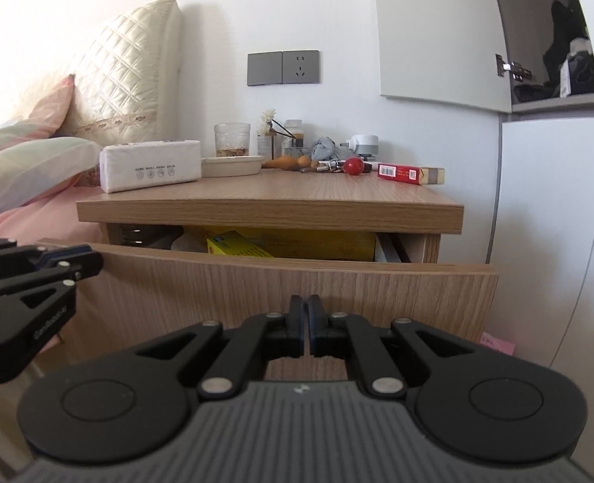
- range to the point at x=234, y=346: 8 cm
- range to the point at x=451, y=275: 14 cm
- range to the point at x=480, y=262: 69 cm
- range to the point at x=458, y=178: 64 cm
